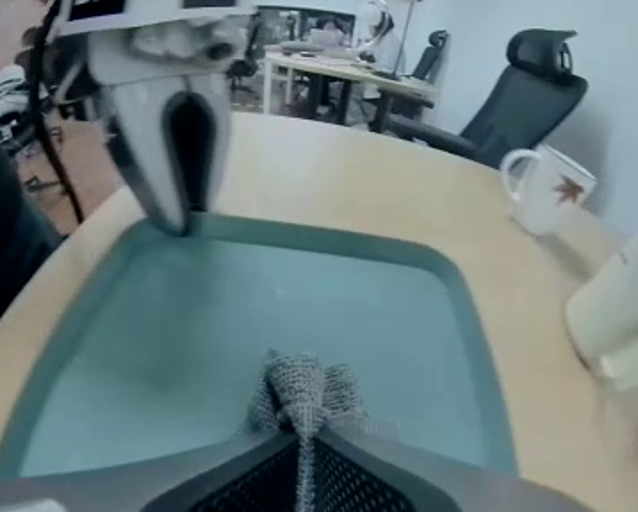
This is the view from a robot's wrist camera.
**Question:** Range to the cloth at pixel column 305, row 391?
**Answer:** Close to 108 mm.

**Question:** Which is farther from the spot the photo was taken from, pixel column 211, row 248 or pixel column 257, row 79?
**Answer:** That's pixel column 257, row 79.

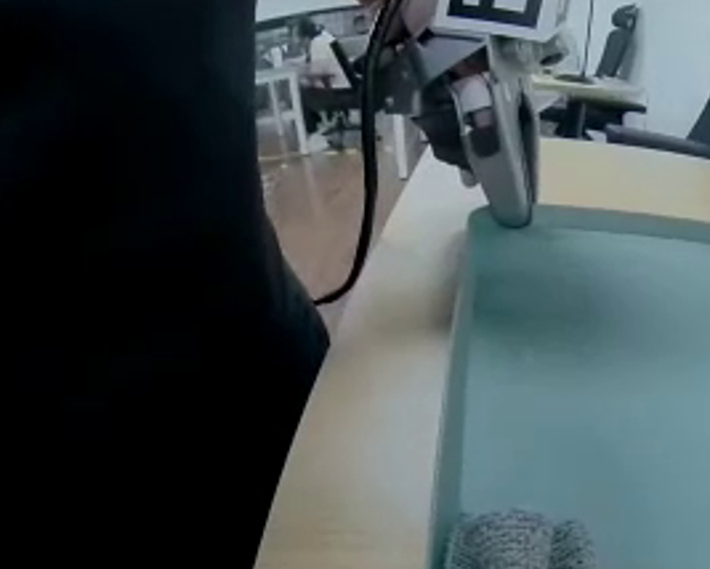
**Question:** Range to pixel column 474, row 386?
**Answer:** Close to 168 mm.

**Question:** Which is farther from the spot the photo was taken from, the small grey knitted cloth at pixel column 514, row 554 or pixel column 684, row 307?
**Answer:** That's pixel column 684, row 307.

